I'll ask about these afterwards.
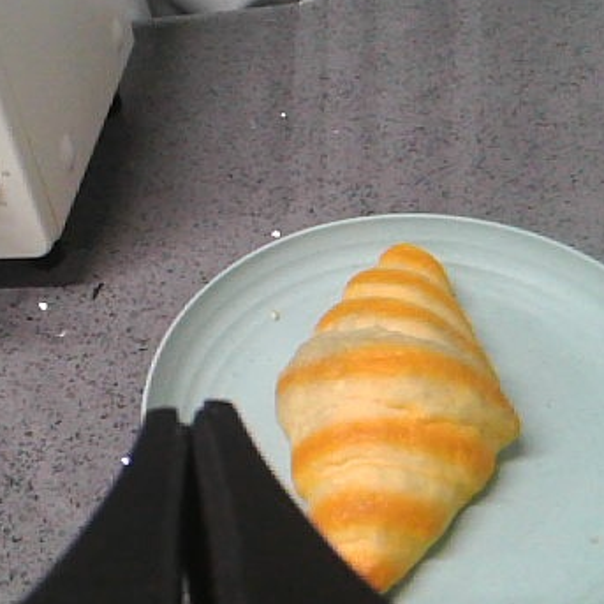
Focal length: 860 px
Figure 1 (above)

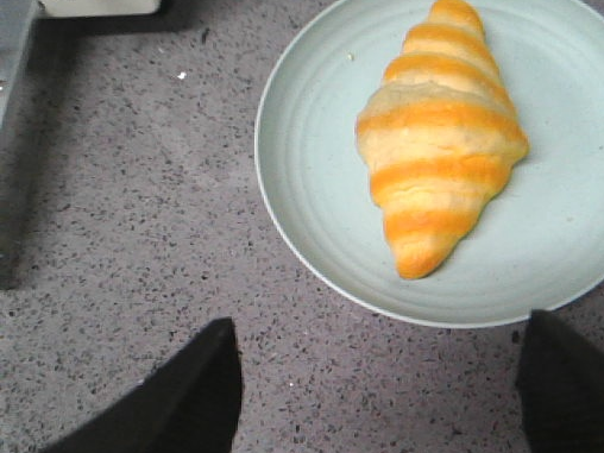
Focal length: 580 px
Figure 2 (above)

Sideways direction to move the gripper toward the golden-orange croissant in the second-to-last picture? Right.
